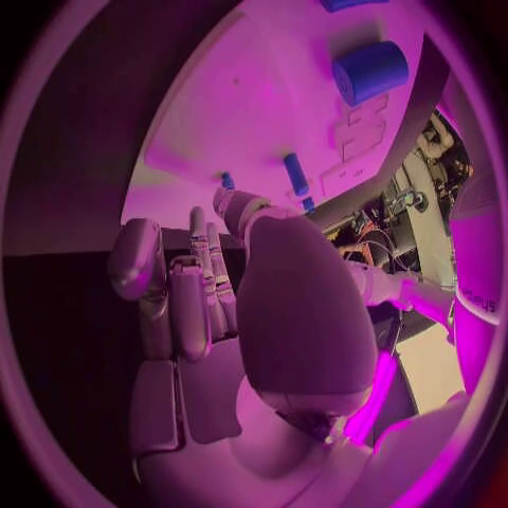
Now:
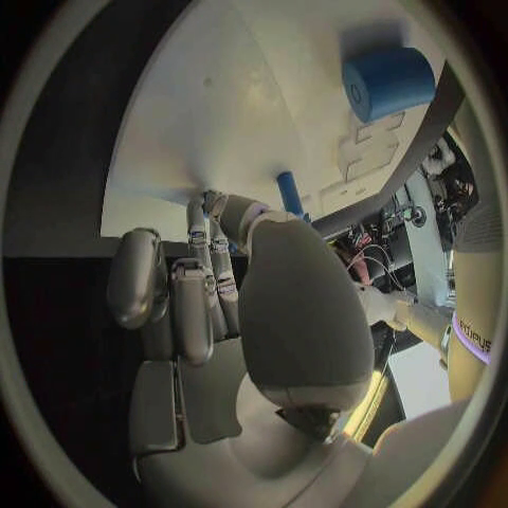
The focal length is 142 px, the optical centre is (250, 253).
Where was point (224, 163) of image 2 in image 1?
[239, 148]
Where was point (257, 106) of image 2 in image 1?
[267, 99]
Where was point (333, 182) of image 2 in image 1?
[333, 165]
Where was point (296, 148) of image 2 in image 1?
[299, 133]
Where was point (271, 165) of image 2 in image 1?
[278, 149]
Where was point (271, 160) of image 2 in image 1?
[278, 145]
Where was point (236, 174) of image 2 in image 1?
[248, 158]
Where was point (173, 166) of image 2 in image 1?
[196, 150]
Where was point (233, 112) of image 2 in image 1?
[248, 104]
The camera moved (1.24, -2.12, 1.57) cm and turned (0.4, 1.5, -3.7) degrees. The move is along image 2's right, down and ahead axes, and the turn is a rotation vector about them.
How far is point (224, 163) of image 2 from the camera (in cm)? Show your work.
Match in image 1: (239, 148)
Lens distortion: too large to triangulate
Depth ≈ 10.5 cm
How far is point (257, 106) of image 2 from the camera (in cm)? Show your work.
Match in image 1: (267, 99)
Lens distortion: too large to triangulate
Depth ≈ 7.0 cm
